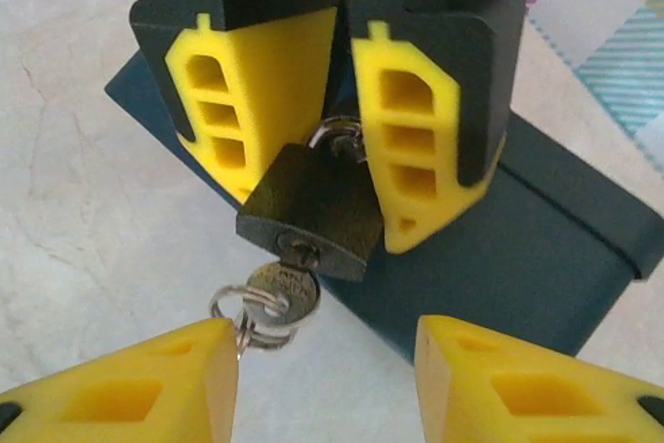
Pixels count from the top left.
Q: Determine whether the padlock at <312, 215> is wider than 5cm. (Y/N)
A: N
Q: Depth of the key at <284, 291> from the viewer? A rough figure will do. Answer in a sentence.
A: Relative to the camera, the key at <284, 291> sits at a depth of 11cm.
